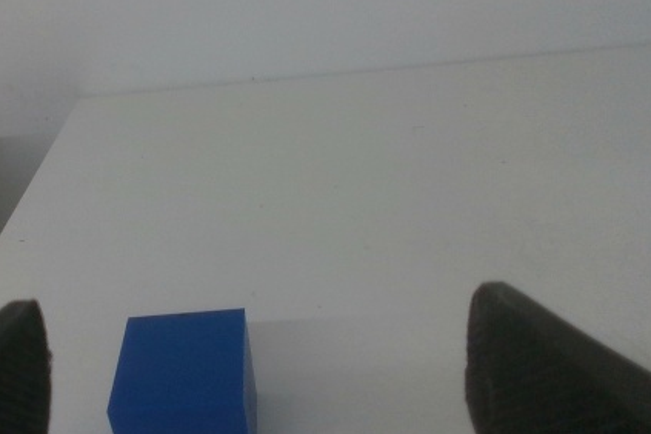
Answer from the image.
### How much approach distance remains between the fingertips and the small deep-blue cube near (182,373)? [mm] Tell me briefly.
123 millimeters.

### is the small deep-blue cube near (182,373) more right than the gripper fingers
Nope.

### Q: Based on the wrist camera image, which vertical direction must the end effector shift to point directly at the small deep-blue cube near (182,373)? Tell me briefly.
Down, as the camera sees it.

